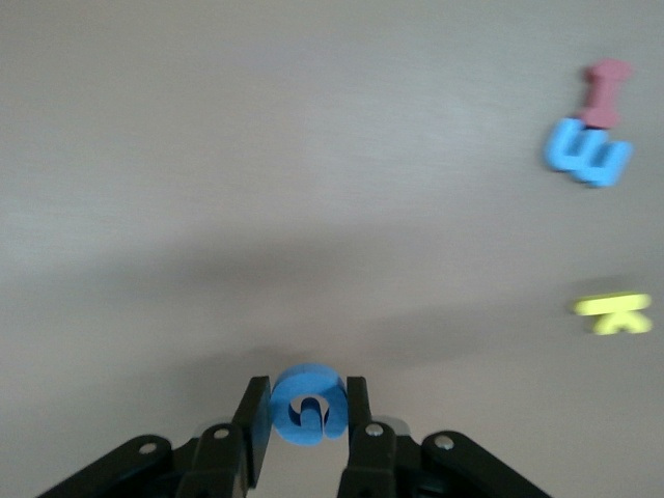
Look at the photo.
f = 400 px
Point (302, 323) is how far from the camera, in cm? 21.7 centimetres
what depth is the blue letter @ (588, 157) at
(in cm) 19.9 centimetres
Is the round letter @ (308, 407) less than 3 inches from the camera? no
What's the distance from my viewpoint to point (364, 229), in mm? 210 millimetres
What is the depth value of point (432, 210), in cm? 20.9 centimetres
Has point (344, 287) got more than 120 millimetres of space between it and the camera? yes
